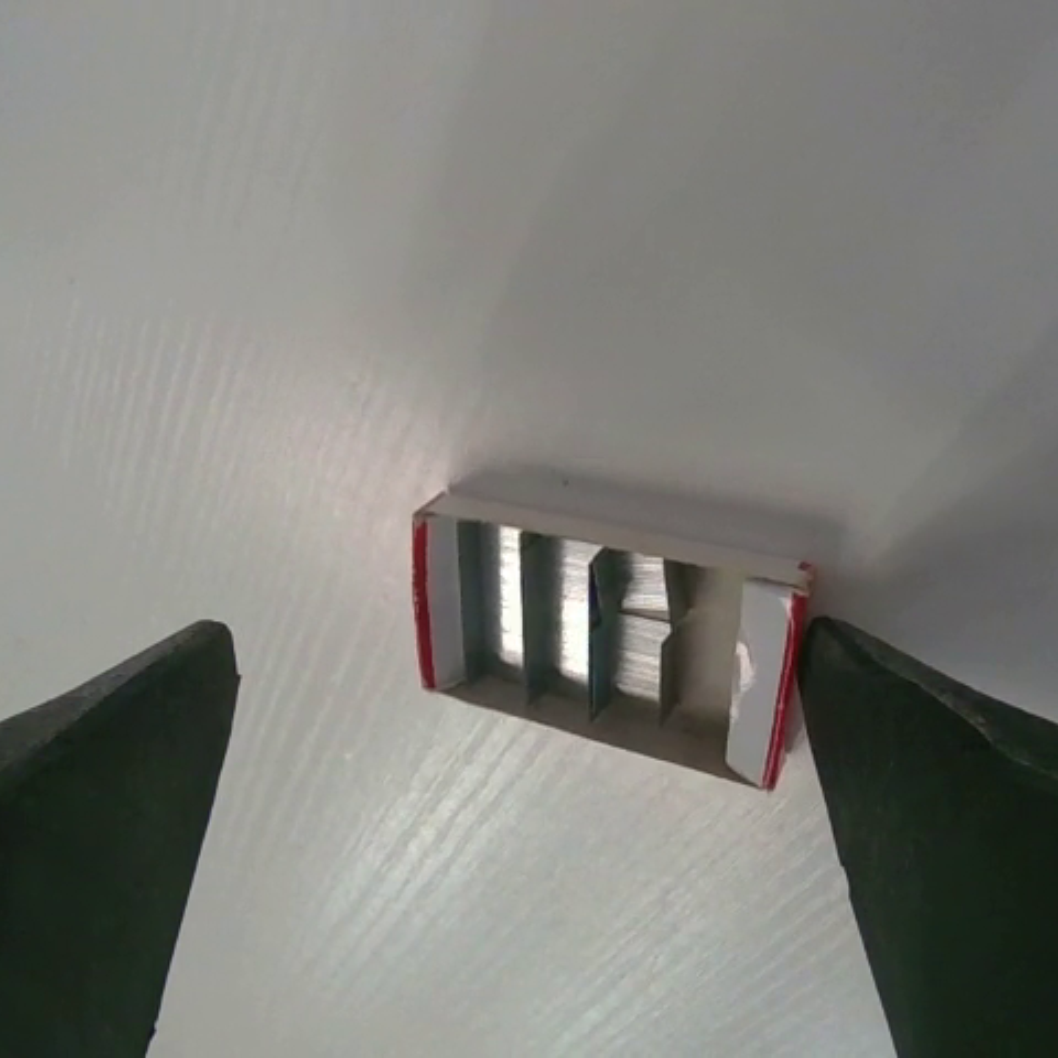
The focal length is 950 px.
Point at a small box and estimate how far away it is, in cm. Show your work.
Position in the image: (607, 627)
Edges: (412, 558), (792, 666)
Apparent span = sqrt((792 - 412)^2 + (666 - 558)^2) = 395 px
Physical span ≈ 6.6 cm
Depth = focal length * physical span / apparent span = 950 * 6.6 / 395 = 15.9 cm
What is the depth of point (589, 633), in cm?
16.3
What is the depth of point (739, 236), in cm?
13.2
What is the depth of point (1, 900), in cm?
8.2
